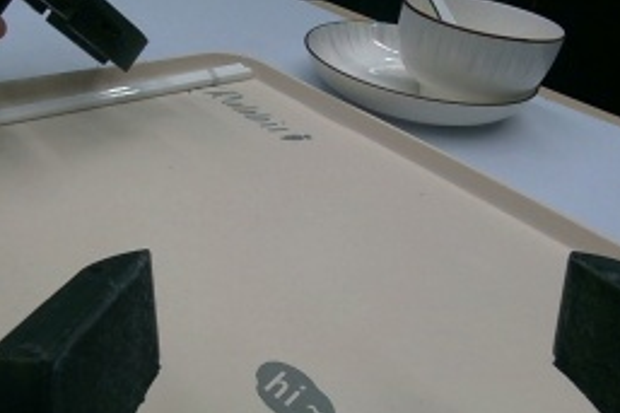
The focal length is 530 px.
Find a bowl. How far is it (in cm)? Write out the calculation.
Pixel: (481, 59)
Endpoints: (398, 36), (553, 62)
Apparent size = √((553 - 398)² + (62 - 36)²) = 157 px
Real size ≈ 10.7 cm
Distance = focal length × real size / apparent size = 530 × 10.7 / 157 = 36.1 cm
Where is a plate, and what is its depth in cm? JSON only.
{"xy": [351, 47], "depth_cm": 45.8}
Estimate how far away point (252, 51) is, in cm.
46.4
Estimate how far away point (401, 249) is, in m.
0.251
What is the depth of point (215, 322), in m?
0.200
